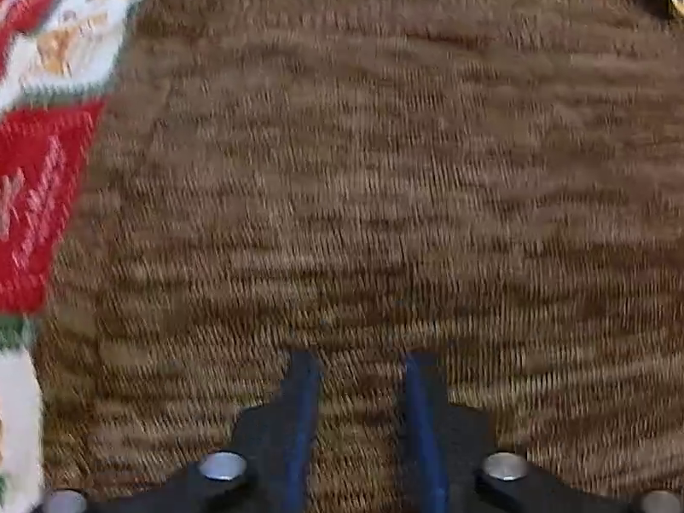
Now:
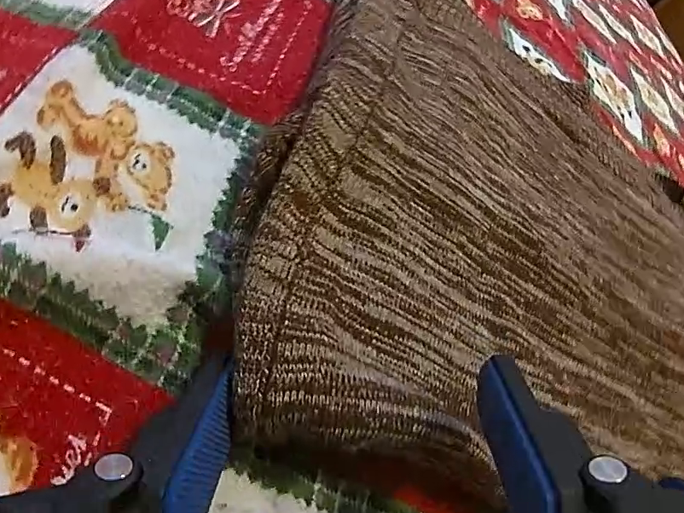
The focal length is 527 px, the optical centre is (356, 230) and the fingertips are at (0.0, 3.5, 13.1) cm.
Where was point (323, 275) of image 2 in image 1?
[114, 483]
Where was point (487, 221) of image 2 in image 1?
[311, 289]
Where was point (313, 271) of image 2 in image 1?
[103, 487]
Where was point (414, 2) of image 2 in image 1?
[186, 35]
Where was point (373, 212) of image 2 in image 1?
[153, 372]
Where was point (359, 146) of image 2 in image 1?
[108, 307]
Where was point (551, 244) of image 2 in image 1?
[433, 251]
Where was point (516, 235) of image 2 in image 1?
[364, 277]
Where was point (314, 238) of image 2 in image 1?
[96, 443]
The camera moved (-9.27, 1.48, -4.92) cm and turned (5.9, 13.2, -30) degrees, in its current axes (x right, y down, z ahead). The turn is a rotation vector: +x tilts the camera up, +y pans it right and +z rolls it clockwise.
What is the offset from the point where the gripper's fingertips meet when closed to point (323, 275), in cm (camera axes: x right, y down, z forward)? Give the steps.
Same point in image 1: (114, 483)
Lens distortion: too large to triangulate
Depth ≈ 12.9 cm
Right of the camera = (x − centre x) × depth / focal length = (323 − 356) × 12.9 / 527 = -0.8 cm
Down from the camera = (y − centre y) × depth / focal length = (275 − 230) × 12.9 / 527 = 1.1 cm
From the fingertips = (right, down, depth) − fingertips = (-0.8, 1.1, 12.9) − (0.0, 3.5, 13.1) = (-0.8, -2.4, -0.2) cm
Would the fingertips close on that exact spot? no
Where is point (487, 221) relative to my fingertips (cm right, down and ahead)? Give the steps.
Same point in image 1: (311, 289)
Lens distortion: small
Without the rotation = (311, 289) rotated by (-5.9, -13.2, 30) degrees = (148, 282)
Disparity in x = 148 − 487 = -339 px
Pixels from centre = 148 − 356 = -208 px
Depth = (focal length × move right − pixels from centre × move ahead) / disparity = (527 × (-9.27) − (-208) × (-4.92)) / (-339) = (-4885.29 − 1023.36) / (-339) = -5908.65 / (-339) = 17.4 cm
Right of the camera = (x − centre x) × depth / focal length = (487 − 356) × 17.4 / 527 = 4.3 cm
Down from the camera = (y − centre y) × depth / focal length = (221 − 230) × 17.4 / 527 = -0.3 cm
From the fingertips = (right, down, depth) − fingertips = (4.3, -0.3, 17.4) − (0.0, 3.5, 13.1) = (4.3, -3.8, 4.3) cm
Would the fingertips close on that exact spot? no
